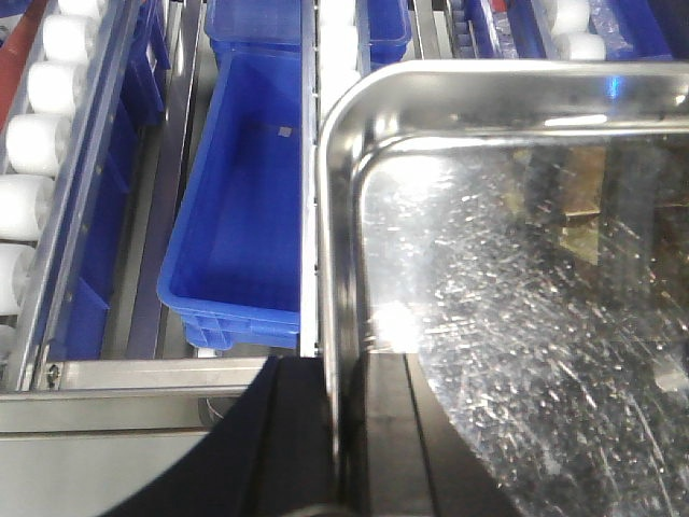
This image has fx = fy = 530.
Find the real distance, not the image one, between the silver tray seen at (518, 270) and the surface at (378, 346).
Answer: ~5 centimeters
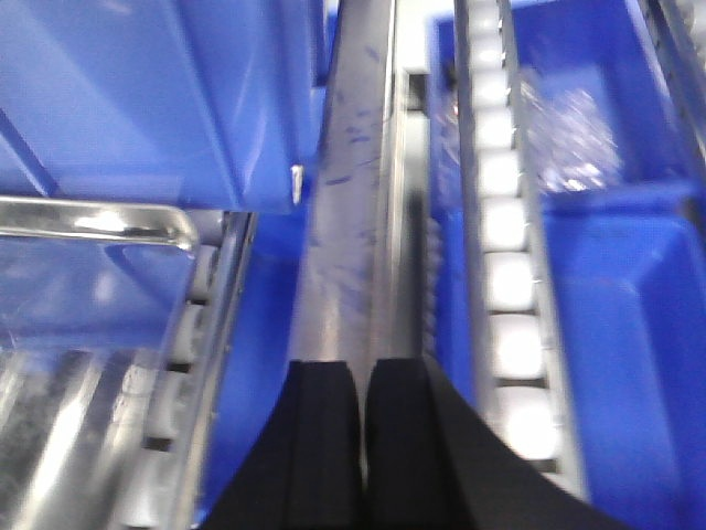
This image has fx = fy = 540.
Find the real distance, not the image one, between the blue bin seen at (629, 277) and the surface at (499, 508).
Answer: ~89 centimeters
